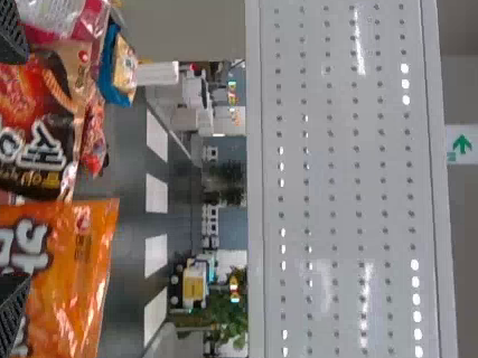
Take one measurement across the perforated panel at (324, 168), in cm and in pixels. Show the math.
Actual span ≈ 19.0 cm
Endpoints: (248, 170), (446, 167)
Apparent span = √((446 - 248)² + (170 - 167)²) = 198 px
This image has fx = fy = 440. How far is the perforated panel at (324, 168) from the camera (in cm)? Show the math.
Depth = focal length · actual span / apparent span = 440 · 19.0 / 198 = 42.2 cm
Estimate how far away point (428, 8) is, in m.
0.437
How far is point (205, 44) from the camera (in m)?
2.244
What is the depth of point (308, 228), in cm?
42.2
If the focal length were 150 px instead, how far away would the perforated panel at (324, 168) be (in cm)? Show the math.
Depth = focal length · actual span / apparent span = 150 · 19.0 / 198 = 14.4 cm
